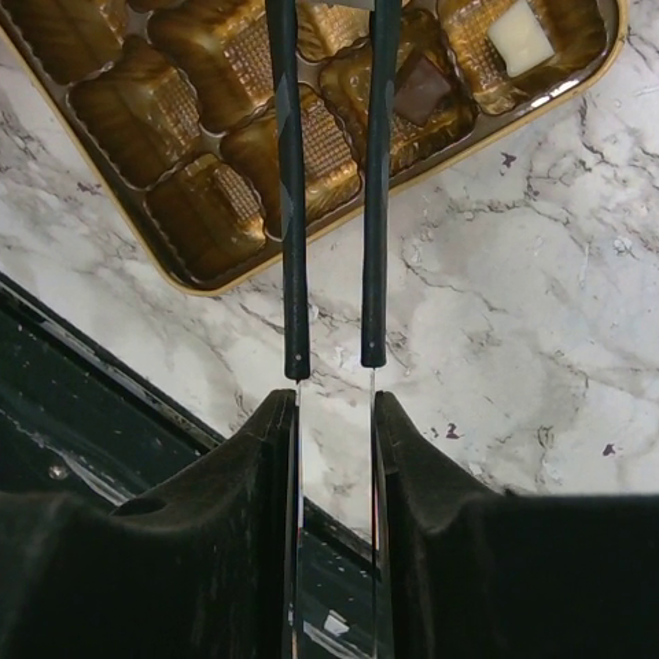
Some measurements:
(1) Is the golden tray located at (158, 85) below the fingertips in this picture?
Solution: No.
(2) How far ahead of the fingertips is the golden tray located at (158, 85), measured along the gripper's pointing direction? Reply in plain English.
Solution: About 0.146 m along the axis.
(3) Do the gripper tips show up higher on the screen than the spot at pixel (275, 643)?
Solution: Yes.
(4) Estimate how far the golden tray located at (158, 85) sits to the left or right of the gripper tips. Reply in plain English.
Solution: 0.079 m left or so.
